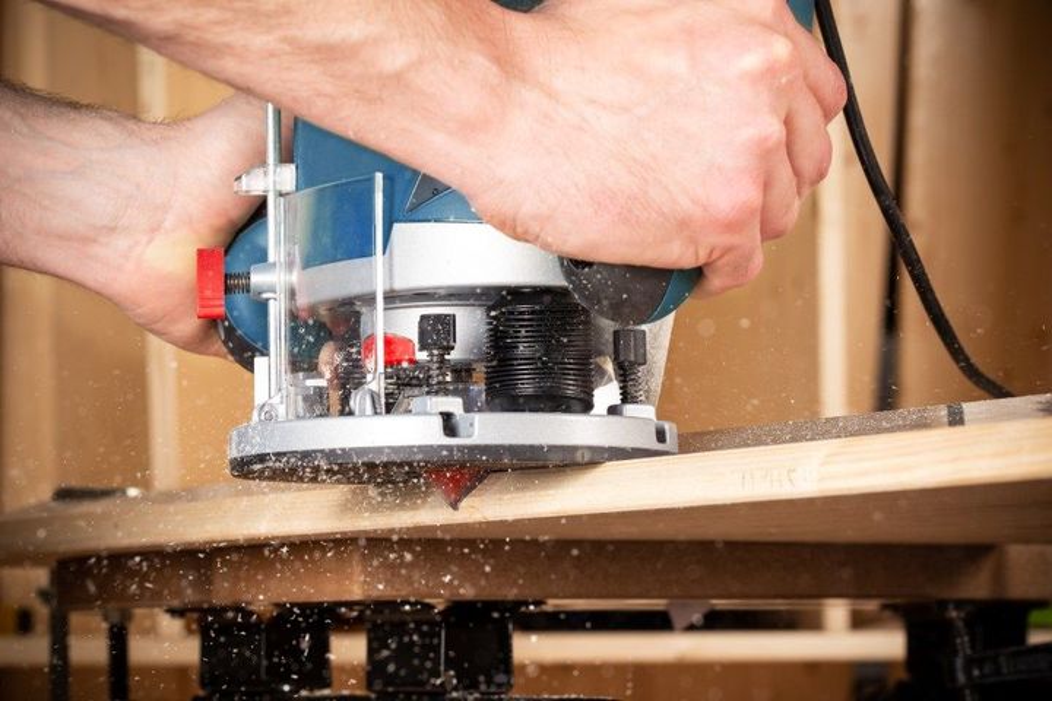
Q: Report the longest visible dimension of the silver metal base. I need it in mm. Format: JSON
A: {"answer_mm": 155}
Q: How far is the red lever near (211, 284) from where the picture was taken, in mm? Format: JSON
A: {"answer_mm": 972}
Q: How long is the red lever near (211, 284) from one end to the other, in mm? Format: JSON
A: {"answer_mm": 27}
